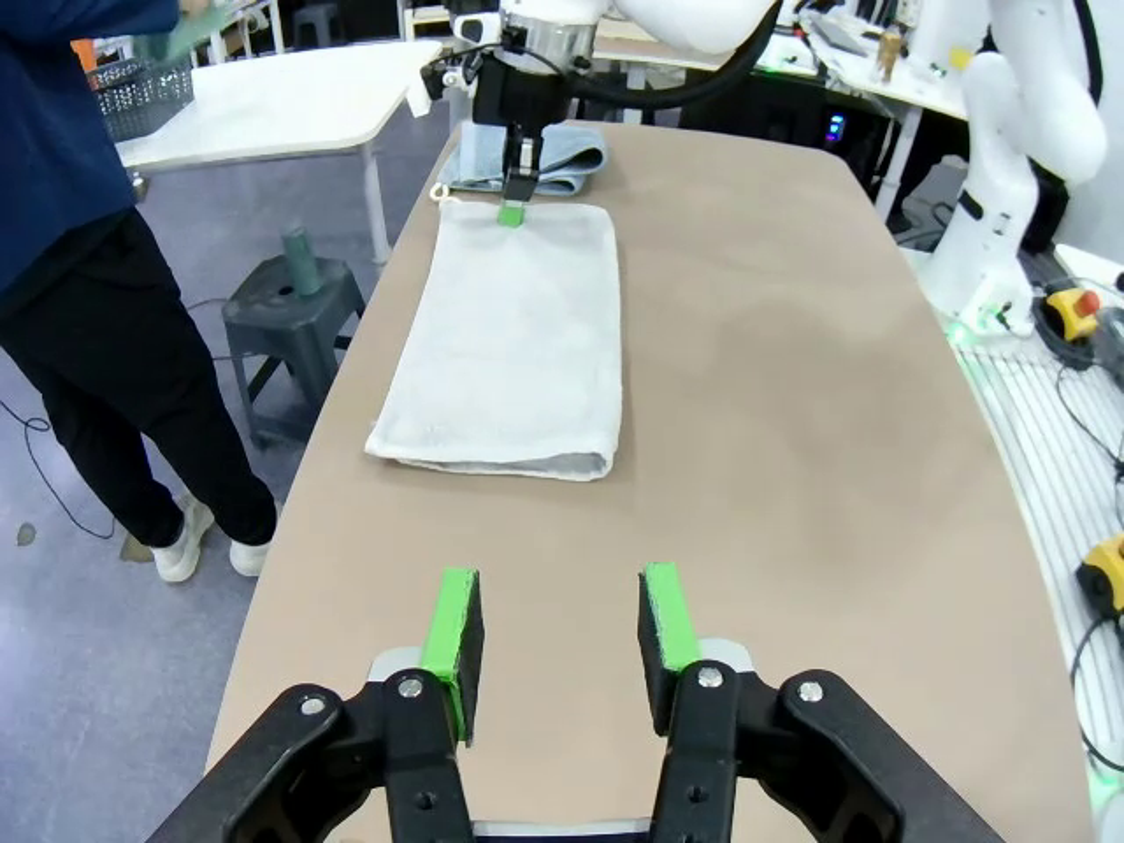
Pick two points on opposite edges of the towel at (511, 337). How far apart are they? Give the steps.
Real size ≈ 18.9 cm
Edges: (411, 331), (621, 345)
Size in the image = √((621 − 411)² + (345 − 331)²) = 210 px
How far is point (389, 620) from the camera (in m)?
0.385
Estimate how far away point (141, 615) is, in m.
1.245
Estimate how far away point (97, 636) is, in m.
1.194
